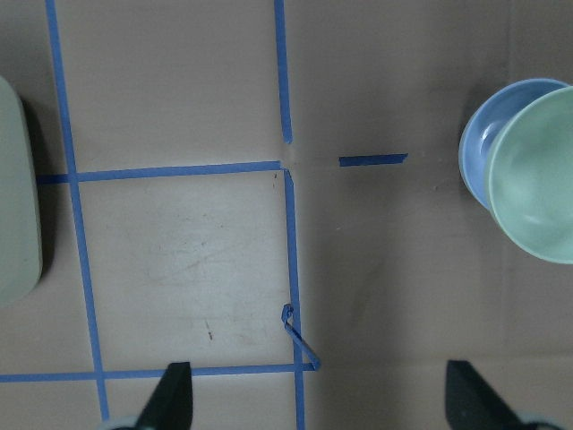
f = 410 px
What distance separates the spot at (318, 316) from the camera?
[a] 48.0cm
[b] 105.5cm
[a]
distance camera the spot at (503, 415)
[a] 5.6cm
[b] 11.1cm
[b]
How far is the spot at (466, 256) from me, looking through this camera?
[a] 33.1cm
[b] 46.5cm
[b]
